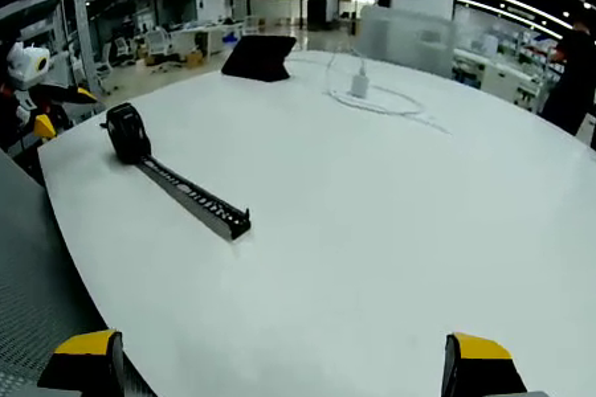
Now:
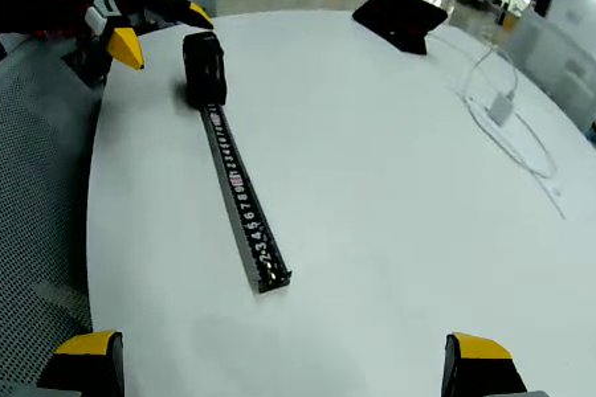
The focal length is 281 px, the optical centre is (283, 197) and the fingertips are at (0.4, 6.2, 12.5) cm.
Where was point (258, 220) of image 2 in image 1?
[211, 199]
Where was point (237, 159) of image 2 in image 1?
[178, 177]
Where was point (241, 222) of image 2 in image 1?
[200, 206]
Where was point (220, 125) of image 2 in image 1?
[155, 165]
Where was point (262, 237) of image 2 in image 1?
[218, 206]
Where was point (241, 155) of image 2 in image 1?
[179, 174]
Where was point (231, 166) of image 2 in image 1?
[175, 182]
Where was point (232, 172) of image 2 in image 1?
[178, 185]
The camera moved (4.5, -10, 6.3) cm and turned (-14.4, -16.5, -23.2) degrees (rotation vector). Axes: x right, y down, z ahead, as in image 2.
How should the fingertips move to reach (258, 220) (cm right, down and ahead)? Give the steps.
Same point in image 1: (211, 199)
Lens distortion: small
Corrected for the turn = (211, 199) rotated by (14.4, 16.5, 23.2) degrees = (310, 117)
Disparity in y = 117 - 220 = -103 px
Pixels from centre = 117 - 197 = -80 px
Depth = (focal length × move down - pixels from centre × move ahead) / disparity = (281 × (-10) - (-80) × 6.3) / (-103) = (-2810 - (-504)) / (-103) = -2306 / (-103) = 22.4 cm
Right of the camera = (x - centre x) × depth / focal length = (258 - 283) × 22.4 / 281 = -2.0 cm
Down from the camera = (y - centre y) × depth / focal length = (220 - 197) × 22.4 / 281 = 1.8 cm
Offset = (right, down, depth) - fingertips = (-2.0, 1.8, 22.4) - (0.4, 6.2, 12.5) = (-2.4, -4.4, 9.9) cm
Is that point where the fingertips would close? no
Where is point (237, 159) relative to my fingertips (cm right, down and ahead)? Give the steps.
Same point in image 1: (178, 177)
Lens distortion: small
Corrected for the turn = (178, 177) rotated by (14.4, 16.5, 23.2) degrees = (288, 83)
Disparity in y = 83 - 159 = -76 px
Pixels from centre = 83 - 197 = -114 px
Depth = (focal length × move down - pixels from centre × move ahead) / disparity = (281 × (-10) - (-114) × 6.3) / (-76) = (-2810 - (-718.2)) / (-76) = -2091.8 / (-76) = 27.5 cm
Right of the camera = (x - centre x) × depth / focal length = (237 - 283) × 27.5 / 281 = -4.5 cm
Down from the camera = (y - centre y) × depth / focal length = (159 - 197) × 27.5 / 281 = -3.7 cm
Offset = (right, down, depth) - fingertips = (-4.5, -3.7, 27.5) - (0.4, 6.2, 12.5) = (-4.9, -9.9, 15.0) cm
Is that point where the fingertips would close? no
